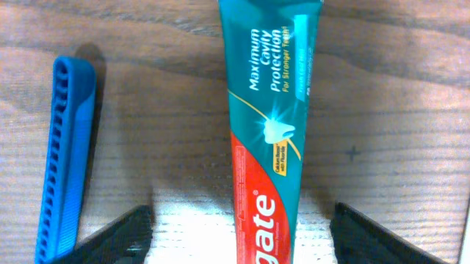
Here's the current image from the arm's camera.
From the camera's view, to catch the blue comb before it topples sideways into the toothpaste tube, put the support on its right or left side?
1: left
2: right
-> 2
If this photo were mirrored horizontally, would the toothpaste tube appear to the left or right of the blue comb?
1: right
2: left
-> 2
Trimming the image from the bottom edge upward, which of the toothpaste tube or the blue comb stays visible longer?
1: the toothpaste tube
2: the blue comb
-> 1
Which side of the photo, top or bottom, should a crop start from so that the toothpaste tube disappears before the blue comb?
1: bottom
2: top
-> 2
